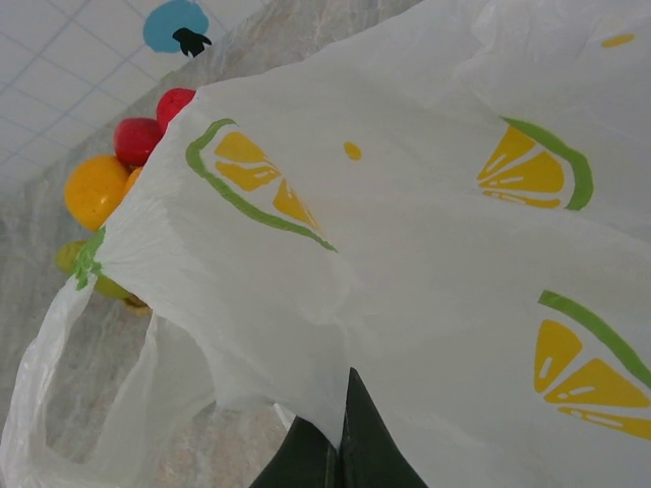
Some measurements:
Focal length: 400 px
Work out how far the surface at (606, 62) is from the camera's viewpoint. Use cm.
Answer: 23.4 cm
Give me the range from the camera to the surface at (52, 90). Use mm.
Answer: 540 mm
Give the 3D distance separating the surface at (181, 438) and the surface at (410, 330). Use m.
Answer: 0.243 m
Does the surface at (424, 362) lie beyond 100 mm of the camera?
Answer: Yes
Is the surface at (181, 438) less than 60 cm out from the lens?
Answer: Yes
